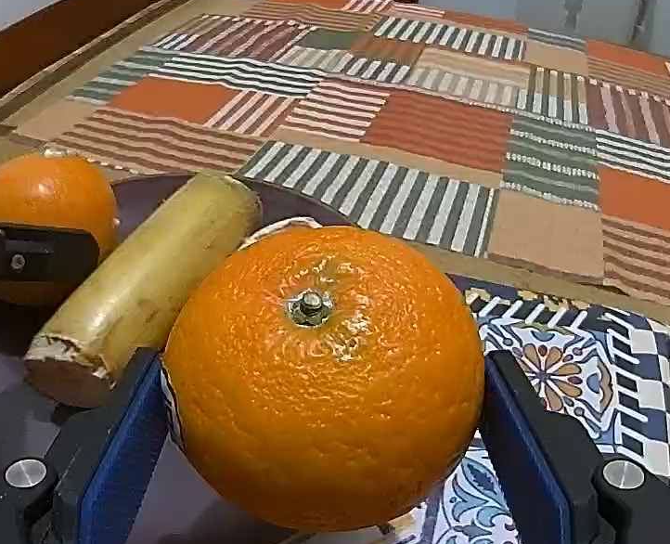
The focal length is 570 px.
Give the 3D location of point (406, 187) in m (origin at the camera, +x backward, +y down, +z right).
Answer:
(-0.635, -0.094, 0.081)

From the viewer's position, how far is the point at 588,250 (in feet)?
1.837

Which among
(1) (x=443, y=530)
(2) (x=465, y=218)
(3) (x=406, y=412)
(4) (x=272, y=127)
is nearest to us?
(3) (x=406, y=412)

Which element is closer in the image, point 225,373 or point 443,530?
point 225,373

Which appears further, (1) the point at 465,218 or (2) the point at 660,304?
(1) the point at 465,218

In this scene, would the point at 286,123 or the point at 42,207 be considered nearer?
the point at 42,207

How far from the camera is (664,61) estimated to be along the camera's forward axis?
3.350 ft

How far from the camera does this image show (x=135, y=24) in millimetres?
1033

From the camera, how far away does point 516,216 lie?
0.597 metres

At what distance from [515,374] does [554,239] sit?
50.9 cm

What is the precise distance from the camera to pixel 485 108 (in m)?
0.789

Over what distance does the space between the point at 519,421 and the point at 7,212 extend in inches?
7.09

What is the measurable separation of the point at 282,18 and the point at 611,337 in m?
1.013

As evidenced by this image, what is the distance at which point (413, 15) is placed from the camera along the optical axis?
1093mm

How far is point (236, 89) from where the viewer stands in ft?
2.655

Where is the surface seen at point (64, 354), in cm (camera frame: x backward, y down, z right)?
(-16.4, 2.7, -8.4)

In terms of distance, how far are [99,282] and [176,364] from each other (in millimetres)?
99

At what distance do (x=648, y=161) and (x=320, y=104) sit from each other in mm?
469

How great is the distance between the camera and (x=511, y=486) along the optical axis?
0.091 metres

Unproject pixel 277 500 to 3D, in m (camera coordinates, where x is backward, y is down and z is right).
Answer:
(-0.092, 0.039, -0.009)

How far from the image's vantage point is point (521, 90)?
0.839 metres

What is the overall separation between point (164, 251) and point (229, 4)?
1.103 meters

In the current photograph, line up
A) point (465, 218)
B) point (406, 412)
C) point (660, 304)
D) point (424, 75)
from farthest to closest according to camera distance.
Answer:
1. point (424, 75)
2. point (465, 218)
3. point (660, 304)
4. point (406, 412)
